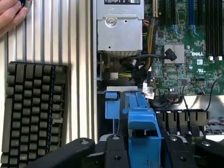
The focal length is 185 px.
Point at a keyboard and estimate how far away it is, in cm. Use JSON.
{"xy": [33, 113], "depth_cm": 39.0}
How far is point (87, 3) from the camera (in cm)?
42.2
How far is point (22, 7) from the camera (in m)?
0.390
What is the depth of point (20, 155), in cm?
38.4
